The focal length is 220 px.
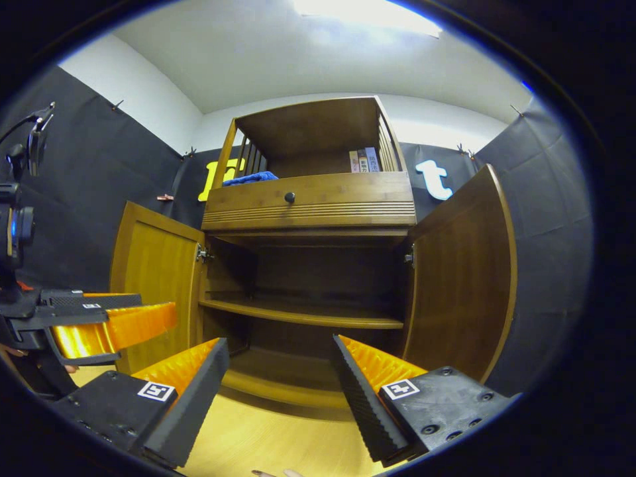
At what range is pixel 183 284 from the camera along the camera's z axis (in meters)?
0.446

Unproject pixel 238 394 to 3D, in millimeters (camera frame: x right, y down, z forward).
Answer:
(-225, 581, 479)

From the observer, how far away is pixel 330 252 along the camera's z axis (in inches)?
30.16

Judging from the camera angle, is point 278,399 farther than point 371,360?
Yes

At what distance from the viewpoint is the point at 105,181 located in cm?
59.2

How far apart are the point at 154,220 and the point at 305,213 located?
349mm

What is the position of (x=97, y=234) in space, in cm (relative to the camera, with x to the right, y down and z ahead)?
(-98.3, -3.3, 56.9)

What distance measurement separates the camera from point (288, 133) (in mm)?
791

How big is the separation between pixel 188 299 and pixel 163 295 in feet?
0.283

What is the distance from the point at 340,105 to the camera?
2.060ft

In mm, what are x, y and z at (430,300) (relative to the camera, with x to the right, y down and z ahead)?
(190, 111, 302)

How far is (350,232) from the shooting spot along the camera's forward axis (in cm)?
46.3

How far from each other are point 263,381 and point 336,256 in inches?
21.27

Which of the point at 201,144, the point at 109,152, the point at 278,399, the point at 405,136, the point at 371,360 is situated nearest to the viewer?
the point at 371,360

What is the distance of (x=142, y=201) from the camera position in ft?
2.725

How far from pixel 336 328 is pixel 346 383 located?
2.242 ft

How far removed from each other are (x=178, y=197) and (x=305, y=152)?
0.794 metres

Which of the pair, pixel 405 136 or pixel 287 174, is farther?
pixel 405 136

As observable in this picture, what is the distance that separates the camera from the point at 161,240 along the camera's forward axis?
38.5 centimetres

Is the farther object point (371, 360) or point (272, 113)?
point (272, 113)

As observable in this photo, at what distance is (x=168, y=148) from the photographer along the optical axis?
0.991 m

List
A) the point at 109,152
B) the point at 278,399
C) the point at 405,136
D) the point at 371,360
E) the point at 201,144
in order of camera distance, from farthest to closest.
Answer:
the point at 201,144 → the point at 405,136 → the point at 109,152 → the point at 278,399 → the point at 371,360

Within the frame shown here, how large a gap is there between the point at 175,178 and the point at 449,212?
4.623ft
